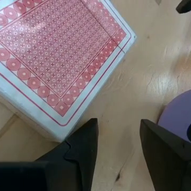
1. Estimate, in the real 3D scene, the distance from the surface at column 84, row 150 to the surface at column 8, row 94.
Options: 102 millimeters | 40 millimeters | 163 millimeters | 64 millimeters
40 millimeters
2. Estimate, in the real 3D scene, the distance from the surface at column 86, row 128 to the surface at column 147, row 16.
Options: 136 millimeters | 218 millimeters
136 millimeters
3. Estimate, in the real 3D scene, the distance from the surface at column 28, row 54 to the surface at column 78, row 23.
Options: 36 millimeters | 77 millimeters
36 millimeters
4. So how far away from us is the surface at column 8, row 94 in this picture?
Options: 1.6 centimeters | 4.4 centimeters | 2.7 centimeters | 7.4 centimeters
7.4 centimeters
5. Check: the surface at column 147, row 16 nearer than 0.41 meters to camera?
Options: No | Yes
Yes
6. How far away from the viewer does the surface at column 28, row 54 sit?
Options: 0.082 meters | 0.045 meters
0.082 meters
